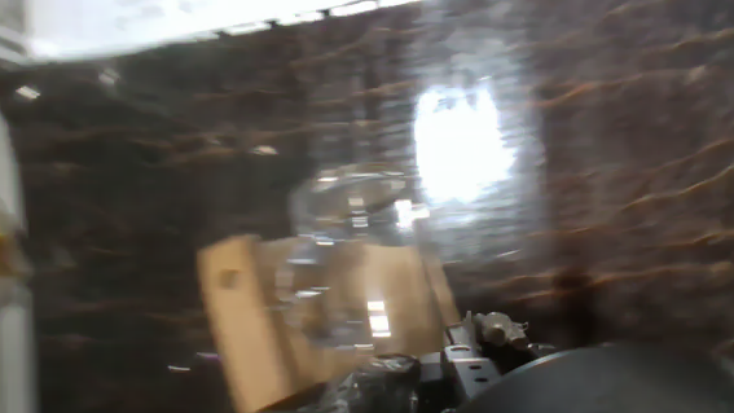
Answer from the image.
Input: How far is the point at column 686, row 233 from where the picture was taken?
A. 29.6 centimeters
B. 20.5 centimeters
C. 42.7 centimeters
Output: C.
Input: Let me know whether the point at column 395, row 88 is farther from the camera than 60 centimeters.
A. No
B. Yes
Output: A.
Input: Guess how far the point at column 702, row 325 is from the lens.
A. 42.2 centimeters
B. 115.7 centimeters
C. 69.9 centimeters
D. 191.5 centimeters
Output: A.
Input: what is distance of the point at column 678, row 122 to the camera
A. 43.4 centimeters
B. 62.4 centimeters
C. 89.6 centimeters
D. 128.6 centimeters
Output: A.
Input: In this picture, how far from the camera is the point at column 106, row 202?
A. 4.7 centimeters
B. 22.2 centimeters
C. 10.2 centimeters
D. 48.0 centimeters
Output: D.
Input: distance camera the point at column 273, row 154
A. 46.5 centimeters
B. 93.9 centimeters
Output: A.
Input: Estimate depth: the point at column 25, row 126.
A. 29.1 centimeters
B. 82.4 centimeters
C. 49.0 centimeters
D. 138.5 centimeters
Output: C.
Input: dist the point at column 686, row 233 to the point at column 395, row 88?
A. 24.2 centimeters
B. 46.7 centimeters
Output: A.
